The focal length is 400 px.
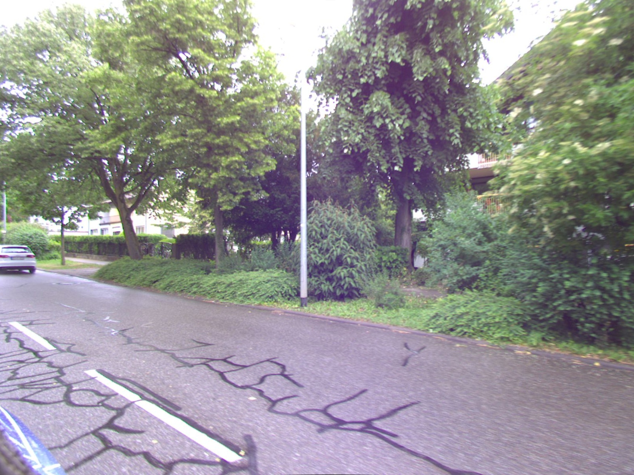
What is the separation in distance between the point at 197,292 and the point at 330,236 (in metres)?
4.70

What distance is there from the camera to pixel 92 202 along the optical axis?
922 inches

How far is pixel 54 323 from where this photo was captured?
7.62 meters

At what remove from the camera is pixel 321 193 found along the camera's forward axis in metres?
16.7

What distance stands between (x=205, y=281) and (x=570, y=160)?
34.2ft

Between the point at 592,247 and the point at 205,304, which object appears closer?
the point at 592,247

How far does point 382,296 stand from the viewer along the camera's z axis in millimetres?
9466

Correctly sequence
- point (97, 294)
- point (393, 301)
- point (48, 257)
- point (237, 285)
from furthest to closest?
point (48, 257) > point (97, 294) > point (237, 285) > point (393, 301)

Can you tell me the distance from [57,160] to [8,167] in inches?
67.1

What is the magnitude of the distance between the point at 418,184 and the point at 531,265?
8.21 meters

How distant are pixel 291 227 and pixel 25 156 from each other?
11877mm

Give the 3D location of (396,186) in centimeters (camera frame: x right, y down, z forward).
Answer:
(301, -188, 1485)

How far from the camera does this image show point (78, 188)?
21703mm

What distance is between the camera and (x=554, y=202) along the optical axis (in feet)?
20.0

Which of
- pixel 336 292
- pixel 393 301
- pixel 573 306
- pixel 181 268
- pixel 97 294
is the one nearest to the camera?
pixel 573 306

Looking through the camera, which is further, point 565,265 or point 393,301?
point 393,301

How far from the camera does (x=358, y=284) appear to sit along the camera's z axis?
10286mm

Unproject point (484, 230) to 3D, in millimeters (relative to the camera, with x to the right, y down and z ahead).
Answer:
(3655, -155, 8464)

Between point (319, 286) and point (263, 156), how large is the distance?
4.55 meters

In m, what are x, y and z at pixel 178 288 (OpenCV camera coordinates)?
(-4.46, 1.62, 13.01)

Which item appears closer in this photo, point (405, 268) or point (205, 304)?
point (205, 304)

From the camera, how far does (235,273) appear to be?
42.5 feet

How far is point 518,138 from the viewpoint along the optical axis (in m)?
6.31
